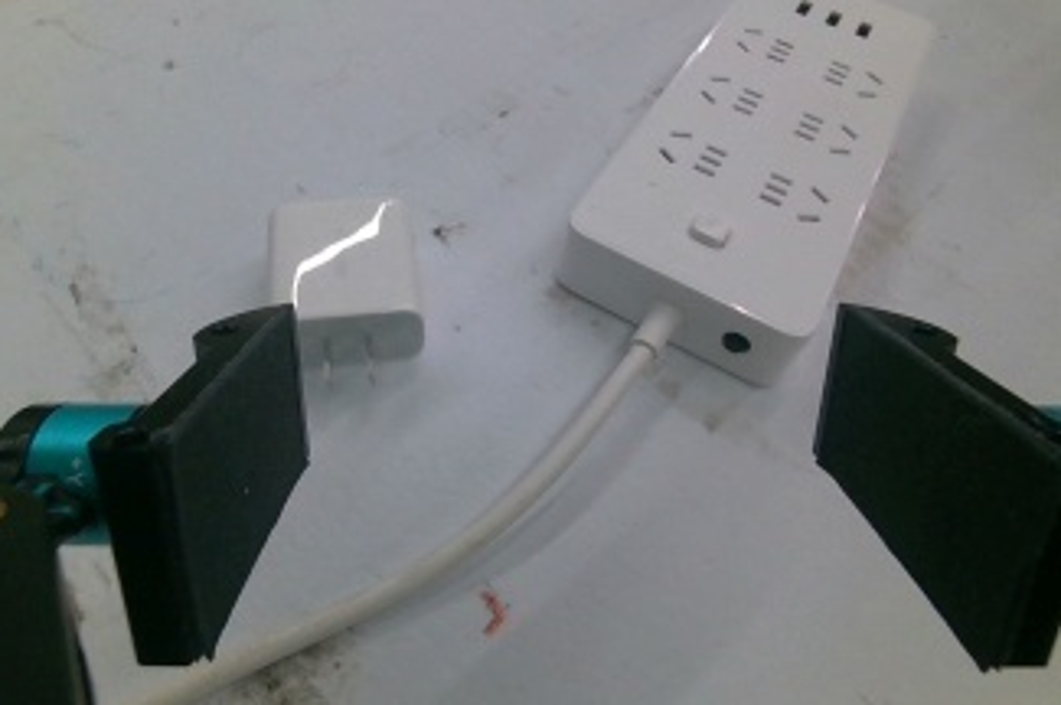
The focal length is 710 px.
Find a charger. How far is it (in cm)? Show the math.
Location: (344, 266)
Edges: (337, 199), (352, 365)
Apparent size = sqrt((352 - 337)**2 + (365 - 199)**2) = 167 px
Real size ~ 5.5 cm
Distance from the camera = focal length * real size / apparent size = 710 * 5.5 / 167 = 23.4 cm
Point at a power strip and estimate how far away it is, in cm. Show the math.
Location: (716, 213)
Edges: (639, 120), (863, 211)
Apparent size = sqrt((863 - 639)**2 + (211 - 120)**2) = 242 px
Real size ~ 8.6 cm
Distance from the camera = focal length * real size / apparent size = 710 * 8.6 / 242 = 25.2 cm
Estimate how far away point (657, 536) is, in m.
0.207
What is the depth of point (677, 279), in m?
0.224
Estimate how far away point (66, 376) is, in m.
0.222
